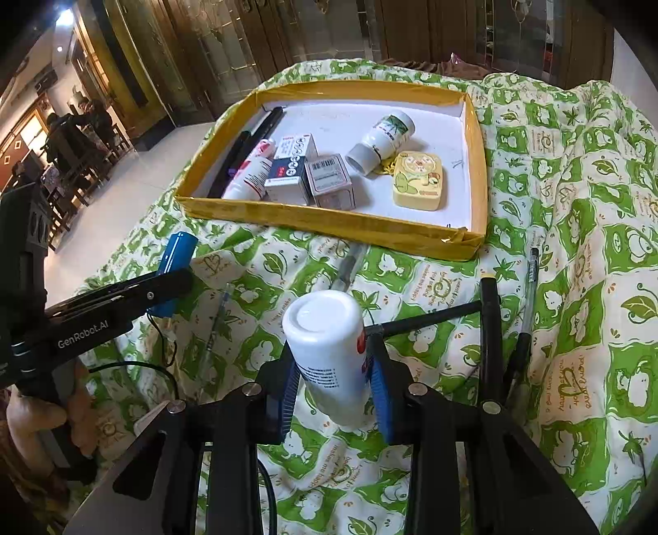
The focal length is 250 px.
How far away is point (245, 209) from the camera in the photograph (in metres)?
0.218

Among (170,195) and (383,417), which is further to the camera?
(170,195)

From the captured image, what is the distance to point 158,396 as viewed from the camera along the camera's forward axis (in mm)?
175

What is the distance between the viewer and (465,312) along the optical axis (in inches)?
6.55

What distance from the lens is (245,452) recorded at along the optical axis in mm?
49

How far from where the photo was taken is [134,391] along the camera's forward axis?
0.575ft

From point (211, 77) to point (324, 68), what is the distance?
5.838ft

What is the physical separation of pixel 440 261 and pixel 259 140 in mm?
270

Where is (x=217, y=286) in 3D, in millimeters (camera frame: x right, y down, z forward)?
(-104, 7, 217)

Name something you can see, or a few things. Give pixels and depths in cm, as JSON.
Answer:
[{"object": "white bottle", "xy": [325, 346], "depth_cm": 8.0}]

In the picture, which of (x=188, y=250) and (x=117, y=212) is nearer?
(x=188, y=250)

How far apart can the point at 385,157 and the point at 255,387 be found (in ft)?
0.749

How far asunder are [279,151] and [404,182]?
12.8 centimetres

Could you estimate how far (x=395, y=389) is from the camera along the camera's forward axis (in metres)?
0.076

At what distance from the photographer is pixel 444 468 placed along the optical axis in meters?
0.043

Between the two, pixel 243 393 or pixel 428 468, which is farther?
pixel 243 393

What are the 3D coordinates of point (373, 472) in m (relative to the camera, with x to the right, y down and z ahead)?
(0.027, 0.120, 0.121)

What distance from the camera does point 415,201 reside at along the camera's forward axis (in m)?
0.206
